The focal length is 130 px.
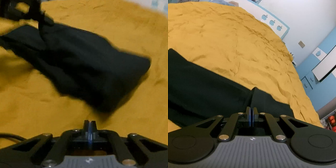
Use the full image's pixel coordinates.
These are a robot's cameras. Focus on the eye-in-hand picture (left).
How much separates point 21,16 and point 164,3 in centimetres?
187.6

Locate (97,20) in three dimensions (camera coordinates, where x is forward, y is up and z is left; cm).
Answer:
(70.0, 36.6, -7.3)

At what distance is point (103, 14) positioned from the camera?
38.32 inches

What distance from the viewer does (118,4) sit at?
1.215 m

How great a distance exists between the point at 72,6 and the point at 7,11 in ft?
3.138

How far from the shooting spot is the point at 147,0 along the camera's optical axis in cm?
140.7

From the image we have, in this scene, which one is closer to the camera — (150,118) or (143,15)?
(150,118)

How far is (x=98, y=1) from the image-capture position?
1182 millimetres

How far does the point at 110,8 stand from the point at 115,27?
732mm

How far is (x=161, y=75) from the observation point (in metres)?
0.276

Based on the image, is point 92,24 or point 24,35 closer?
point 24,35

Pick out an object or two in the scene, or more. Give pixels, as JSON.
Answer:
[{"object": "bed", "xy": [1, 97]}]

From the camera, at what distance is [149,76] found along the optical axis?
26.2 centimetres

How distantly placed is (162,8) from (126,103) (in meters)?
1.854

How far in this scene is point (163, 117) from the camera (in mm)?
170

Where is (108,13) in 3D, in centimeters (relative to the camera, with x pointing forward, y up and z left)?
(102.1, 60.6, -20.8)

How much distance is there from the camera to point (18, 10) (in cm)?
21.2

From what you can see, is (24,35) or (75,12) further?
(75,12)
